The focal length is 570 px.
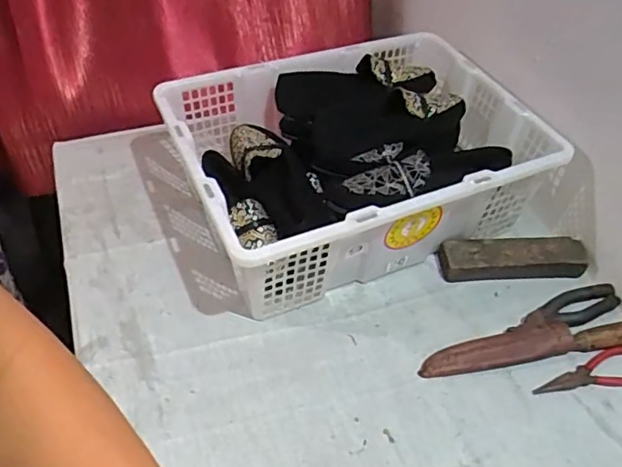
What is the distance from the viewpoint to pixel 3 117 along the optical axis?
38.30 inches

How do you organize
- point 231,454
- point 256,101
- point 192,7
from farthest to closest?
point 192,7, point 256,101, point 231,454

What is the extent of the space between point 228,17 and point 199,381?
2.250ft

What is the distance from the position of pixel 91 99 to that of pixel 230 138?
0.299 meters

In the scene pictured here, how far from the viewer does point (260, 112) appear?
86.4 cm

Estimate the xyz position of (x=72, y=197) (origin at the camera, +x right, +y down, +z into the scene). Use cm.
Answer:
(-36.6, -5.5, 87.7)

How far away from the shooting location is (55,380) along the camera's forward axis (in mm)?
332

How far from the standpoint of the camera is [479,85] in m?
0.837

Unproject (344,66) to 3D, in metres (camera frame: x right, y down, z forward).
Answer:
(0.051, -0.254, 0.866)

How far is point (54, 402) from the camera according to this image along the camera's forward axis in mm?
326

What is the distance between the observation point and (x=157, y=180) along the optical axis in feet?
2.951

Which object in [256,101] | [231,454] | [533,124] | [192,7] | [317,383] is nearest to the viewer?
[231,454]

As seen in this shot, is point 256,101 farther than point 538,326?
Yes

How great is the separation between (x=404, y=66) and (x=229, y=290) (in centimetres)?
45.5

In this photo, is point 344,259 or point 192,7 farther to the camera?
point 192,7

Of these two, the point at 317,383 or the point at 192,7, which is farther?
the point at 192,7

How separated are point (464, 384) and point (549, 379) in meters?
0.103

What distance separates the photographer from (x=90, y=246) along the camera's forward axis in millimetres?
797

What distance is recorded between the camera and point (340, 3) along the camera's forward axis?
3.516 feet

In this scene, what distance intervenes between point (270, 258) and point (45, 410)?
1.033ft

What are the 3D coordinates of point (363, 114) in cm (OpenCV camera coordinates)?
(7.7, -17.3, 83.1)

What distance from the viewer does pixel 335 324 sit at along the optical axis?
738 millimetres

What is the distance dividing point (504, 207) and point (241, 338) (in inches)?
15.55
